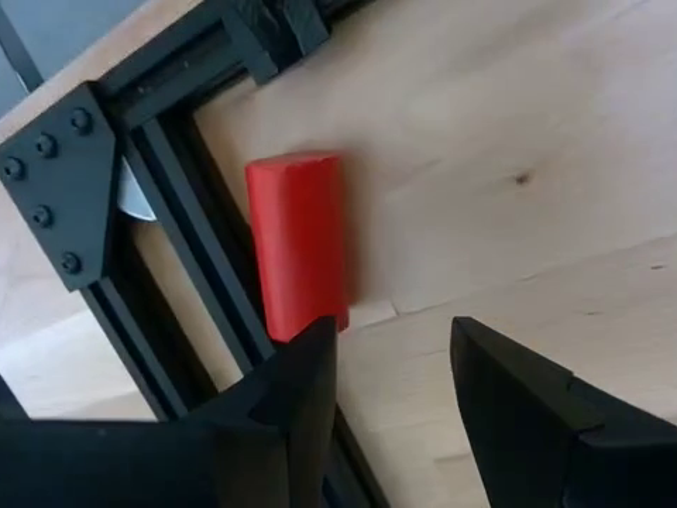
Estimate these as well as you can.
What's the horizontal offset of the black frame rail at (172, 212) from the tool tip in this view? left 6.9 centimeters
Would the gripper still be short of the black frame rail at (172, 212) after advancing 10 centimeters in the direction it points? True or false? false
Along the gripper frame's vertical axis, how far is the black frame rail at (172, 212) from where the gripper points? up 1.6 centimeters
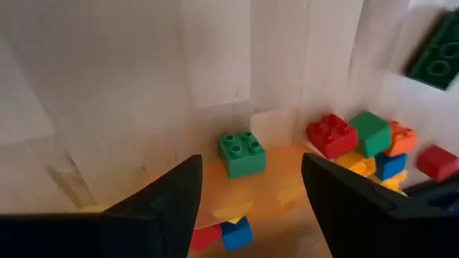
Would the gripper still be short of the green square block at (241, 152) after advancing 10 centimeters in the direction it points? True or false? false
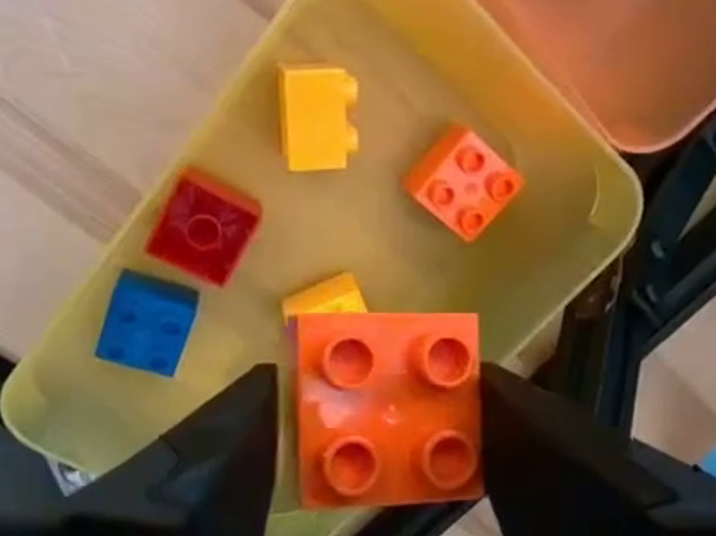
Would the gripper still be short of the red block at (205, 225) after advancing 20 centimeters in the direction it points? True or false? false
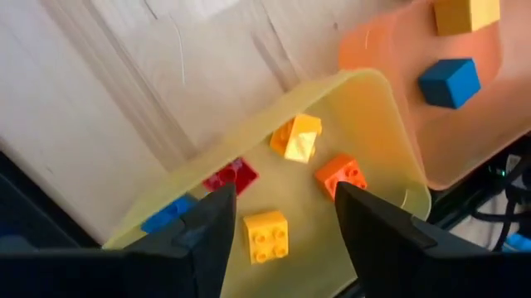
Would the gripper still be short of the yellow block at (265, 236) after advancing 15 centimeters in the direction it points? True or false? false
